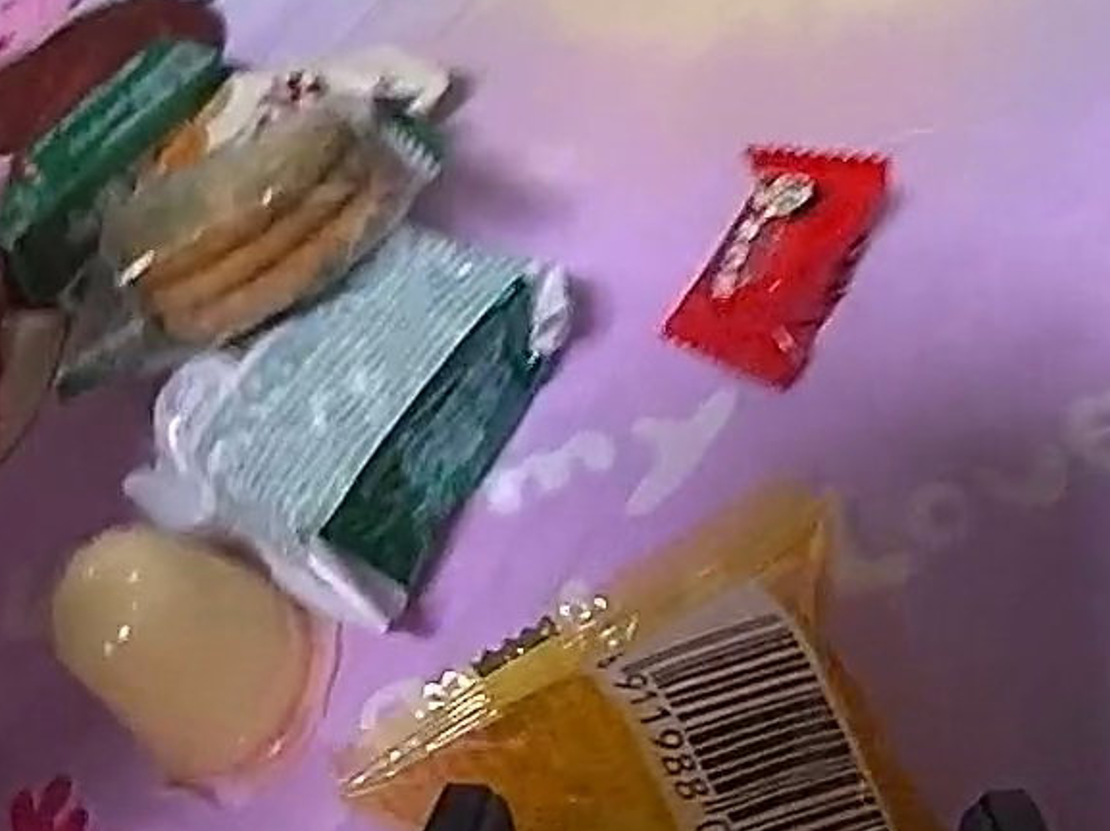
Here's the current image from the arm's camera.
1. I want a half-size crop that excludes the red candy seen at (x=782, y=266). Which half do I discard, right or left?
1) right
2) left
1) right
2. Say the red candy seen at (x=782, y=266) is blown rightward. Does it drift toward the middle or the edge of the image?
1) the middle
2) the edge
2) the edge
